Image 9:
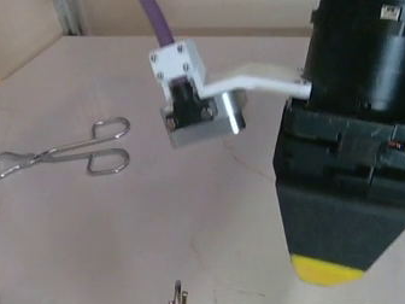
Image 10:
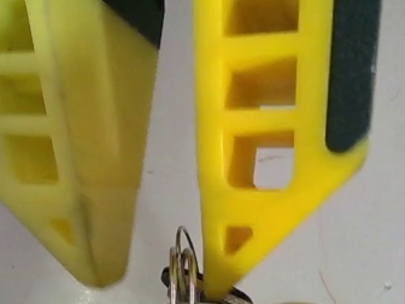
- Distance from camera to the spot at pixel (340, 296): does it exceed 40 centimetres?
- No
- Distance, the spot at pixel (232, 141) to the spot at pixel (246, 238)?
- 1.7 centimetres
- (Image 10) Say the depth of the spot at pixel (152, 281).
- 26.0 centimetres
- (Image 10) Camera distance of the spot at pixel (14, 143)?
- 8.5 centimetres
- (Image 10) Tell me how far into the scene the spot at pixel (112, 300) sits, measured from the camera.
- 25.8 centimetres
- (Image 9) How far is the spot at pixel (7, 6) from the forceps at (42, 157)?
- 38.4 centimetres
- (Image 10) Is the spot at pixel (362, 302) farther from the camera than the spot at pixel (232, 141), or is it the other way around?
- The spot at pixel (362, 302)
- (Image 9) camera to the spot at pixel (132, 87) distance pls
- 64.6 centimetres
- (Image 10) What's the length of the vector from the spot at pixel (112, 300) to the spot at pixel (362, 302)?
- 13.0 centimetres
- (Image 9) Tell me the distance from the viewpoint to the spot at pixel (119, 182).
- 47.8 centimetres
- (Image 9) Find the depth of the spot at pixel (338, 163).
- 21.4 centimetres
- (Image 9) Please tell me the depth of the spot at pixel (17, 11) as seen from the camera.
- 80.5 centimetres
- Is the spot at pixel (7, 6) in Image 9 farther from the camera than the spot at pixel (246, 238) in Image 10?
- Yes
